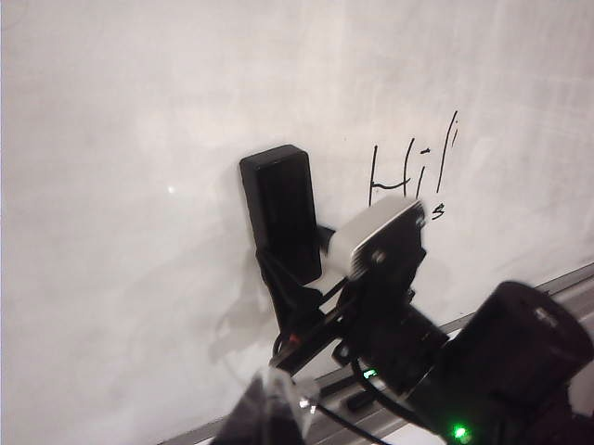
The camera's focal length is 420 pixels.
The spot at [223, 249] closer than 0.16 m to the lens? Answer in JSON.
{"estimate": false}
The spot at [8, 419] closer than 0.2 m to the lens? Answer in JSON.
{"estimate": false}
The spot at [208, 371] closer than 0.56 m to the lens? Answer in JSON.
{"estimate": true}
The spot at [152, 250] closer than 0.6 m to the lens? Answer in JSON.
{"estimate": true}
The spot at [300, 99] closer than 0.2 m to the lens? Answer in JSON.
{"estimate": false}
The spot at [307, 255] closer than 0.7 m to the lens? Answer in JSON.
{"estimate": true}
